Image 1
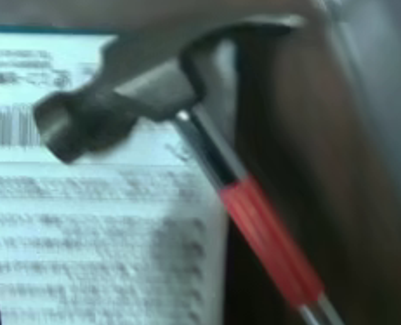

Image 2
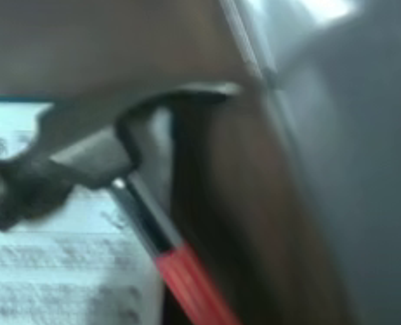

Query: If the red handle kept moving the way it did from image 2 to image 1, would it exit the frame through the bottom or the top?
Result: The top
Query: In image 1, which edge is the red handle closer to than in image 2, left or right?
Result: Right
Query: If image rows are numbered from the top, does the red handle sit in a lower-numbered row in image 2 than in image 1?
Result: No
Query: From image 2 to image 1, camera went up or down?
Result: Down
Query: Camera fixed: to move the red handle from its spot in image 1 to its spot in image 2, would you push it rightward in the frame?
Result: No
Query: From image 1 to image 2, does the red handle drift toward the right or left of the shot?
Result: Left
